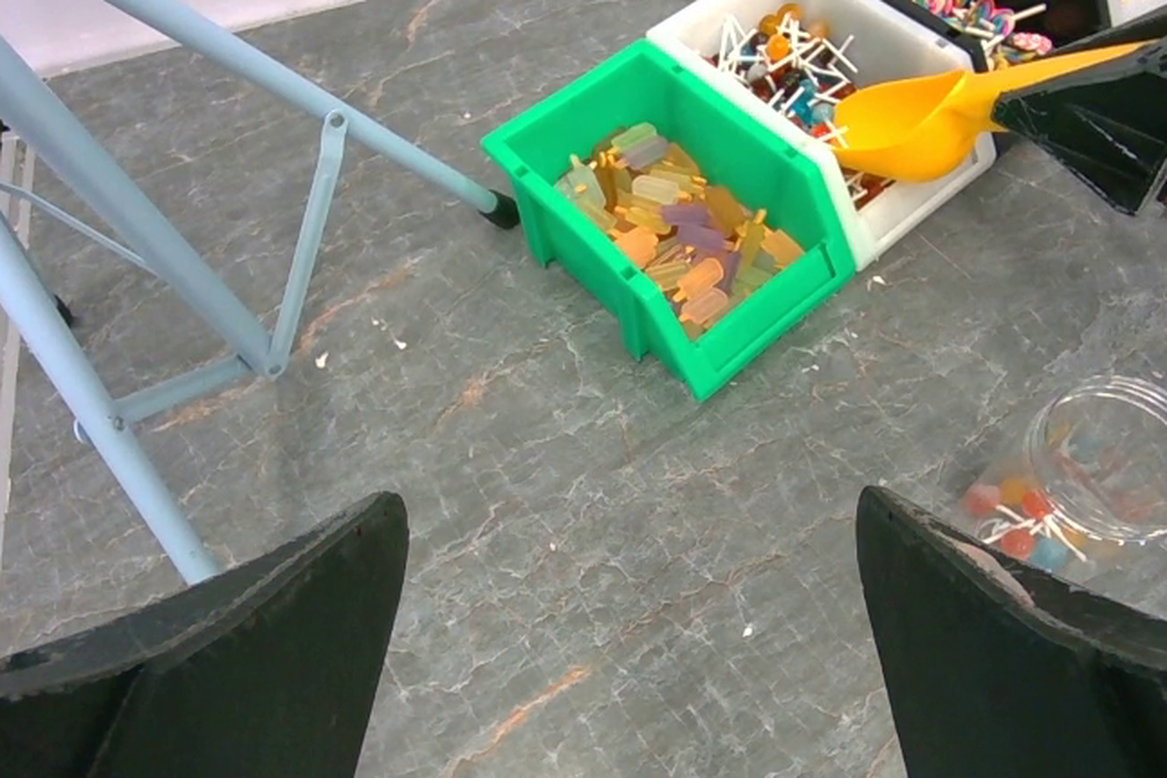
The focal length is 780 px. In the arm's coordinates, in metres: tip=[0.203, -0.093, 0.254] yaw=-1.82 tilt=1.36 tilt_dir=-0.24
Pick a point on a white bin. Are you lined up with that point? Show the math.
White bin: at (899, 51)
Where the gripper would land, going straight down: (669, 691)
Error right in the image: about 0.148 m
Error up in the image: about 0.343 m
Image right, in the arm's axes = (cos(yaw), sin(yaw)) = (cos(-1.82), sin(-1.82)) = (-0.247, -0.969)
Image up, in the arm's axes = (-sin(yaw), cos(yaw)) = (0.969, -0.247)
Move = error right * image right + error up * image up = 0.148 * (-0.247, -0.969) + 0.343 * (0.969, -0.247) = (0.296, -0.228) m
Goal = tip + move = (0.203, -0.093) + (0.296, -0.228) = (0.499, -0.321) m
Length of the move = sqrt(0.296^2 + (-0.228)^2) = 0.374 m
Lined up (within 0.02 m)? 0.374 >= 0.02, so no
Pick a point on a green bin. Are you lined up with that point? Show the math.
Green bin: at (639, 87)
Where the gripper would land, going straight down: (669, 691)
Error right in the image: about -0.005 m
Error up in the image: about 0.329 m
Image right, in the arm's axes = (cos(yaw), sin(yaw)) = (cos(-1.82), sin(-1.82)) = (-0.247, -0.969)
Image up, in the arm's axes = (-sin(yaw), cos(yaw)) = (0.969, -0.247)
Move = error right * image right + error up * image up = -0.005 * (-0.247, -0.969) + 0.329 * (0.969, -0.247) = (0.320, -0.076) m
Goal = tip + move = (0.203, -0.093) + (0.320, -0.076) = (0.523, -0.169) m
Length of the move = sqrt(0.320^2 + (-0.076)^2) = 0.329 m
Lined up (within 0.02 m)? 0.329 >= 0.02, so no
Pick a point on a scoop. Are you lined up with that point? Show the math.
Scoop: at (915, 120)
Where the gripper would land, going straight down: (669, 691)
Error right in the image: about 0.134 m
Error up in the image: about 0.255 m
Image right, in the arm's axes = (cos(yaw), sin(yaw)) = (cos(-1.82), sin(-1.82)) = (-0.247, -0.969)
Image up, in the arm's axes = (-sin(yaw), cos(yaw)) = (0.969, -0.247)
Move = error right * image right + error up * image up = 0.134 * (-0.247, -0.969) + 0.255 * (0.969, -0.247) = (0.214, -0.193) m
Goal = tip + move = (0.203, -0.093) + (0.214, -0.193) = (0.417, -0.286) m
Length of the move = sqrt(0.214^2 + (-0.193)^2) = 0.288 m
Lined up (within 0.02 m)? 0.288 >= 0.02, so no
